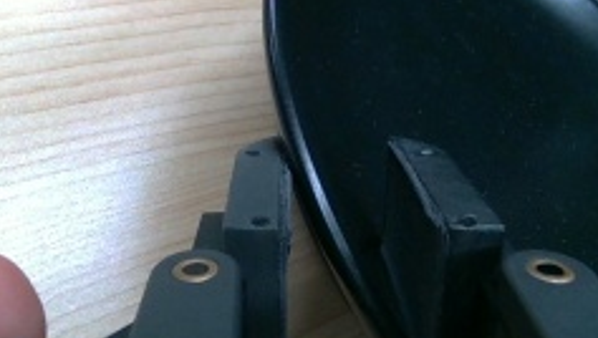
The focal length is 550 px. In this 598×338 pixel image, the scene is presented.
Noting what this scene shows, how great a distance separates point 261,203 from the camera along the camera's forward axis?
0.085m

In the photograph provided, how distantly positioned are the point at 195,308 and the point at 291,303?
0.097 metres

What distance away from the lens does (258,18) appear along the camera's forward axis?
0.204 m

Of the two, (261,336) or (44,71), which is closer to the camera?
(261,336)

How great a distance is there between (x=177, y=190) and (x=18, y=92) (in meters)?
0.052

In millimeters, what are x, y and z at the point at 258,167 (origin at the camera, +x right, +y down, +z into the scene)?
(-7, 0, 96)

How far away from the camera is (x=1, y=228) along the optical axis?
0.133 metres

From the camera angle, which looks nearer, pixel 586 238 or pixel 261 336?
pixel 261 336

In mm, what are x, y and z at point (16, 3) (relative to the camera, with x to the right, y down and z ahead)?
(-86, -50, 163)

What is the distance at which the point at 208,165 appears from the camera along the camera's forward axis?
0.167 m

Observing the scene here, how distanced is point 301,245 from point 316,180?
0.073m

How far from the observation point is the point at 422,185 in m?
0.090

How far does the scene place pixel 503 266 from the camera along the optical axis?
74 millimetres

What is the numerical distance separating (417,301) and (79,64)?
0.125m

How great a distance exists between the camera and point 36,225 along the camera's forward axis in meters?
0.137

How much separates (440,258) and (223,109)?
11.4cm

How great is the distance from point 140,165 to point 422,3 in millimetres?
118

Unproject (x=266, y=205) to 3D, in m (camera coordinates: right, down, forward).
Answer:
(-0.005, 0.006, 0.084)

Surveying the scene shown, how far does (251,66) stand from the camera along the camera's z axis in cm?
19.2

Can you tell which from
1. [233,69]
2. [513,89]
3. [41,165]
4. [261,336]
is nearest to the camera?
[261,336]

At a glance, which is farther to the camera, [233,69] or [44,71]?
[233,69]

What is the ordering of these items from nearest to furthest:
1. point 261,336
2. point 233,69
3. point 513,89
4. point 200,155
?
point 261,336
point 200,155
point 233,69
point 513,89

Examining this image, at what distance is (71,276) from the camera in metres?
0.136
